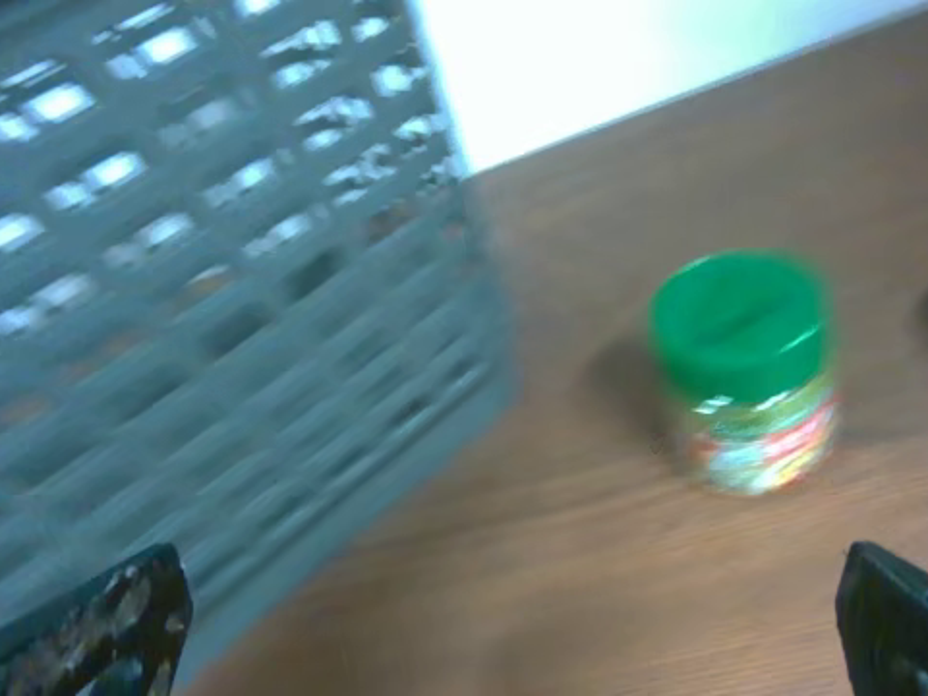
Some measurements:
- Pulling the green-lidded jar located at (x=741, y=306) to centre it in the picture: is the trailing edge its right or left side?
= right
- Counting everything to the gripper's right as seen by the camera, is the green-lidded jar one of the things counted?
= yes
